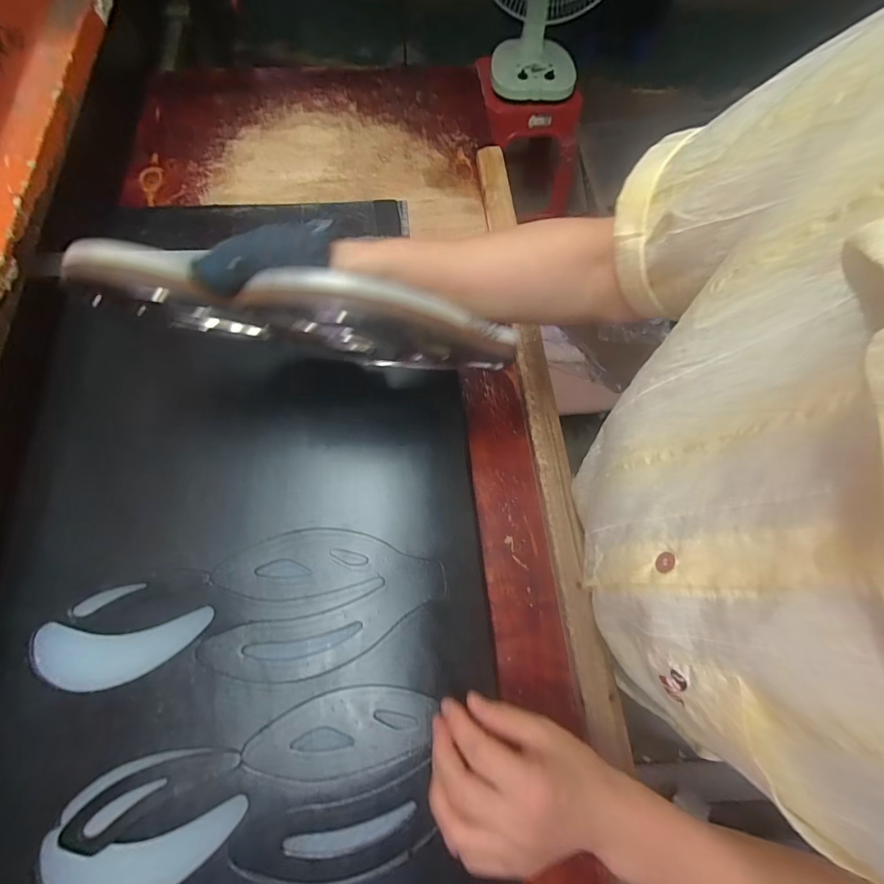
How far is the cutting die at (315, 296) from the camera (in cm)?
32.2
